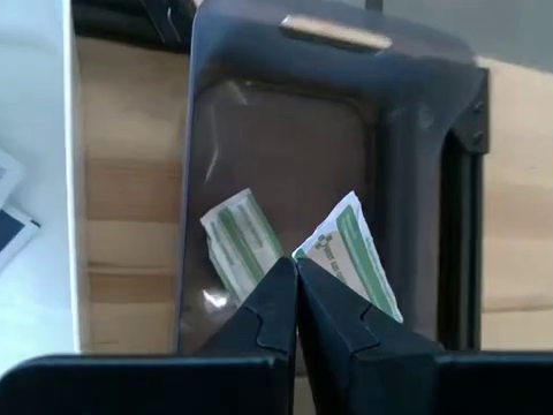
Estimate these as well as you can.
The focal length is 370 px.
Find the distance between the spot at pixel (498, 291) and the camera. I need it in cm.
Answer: About 29.1cm
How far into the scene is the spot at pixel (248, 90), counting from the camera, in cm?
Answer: About 22.4cm
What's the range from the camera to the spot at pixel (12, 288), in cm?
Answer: About 17.7cm
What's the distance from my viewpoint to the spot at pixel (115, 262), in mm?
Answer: About 197mm
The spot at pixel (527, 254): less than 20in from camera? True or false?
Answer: True
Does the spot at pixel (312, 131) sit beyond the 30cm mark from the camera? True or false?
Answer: False
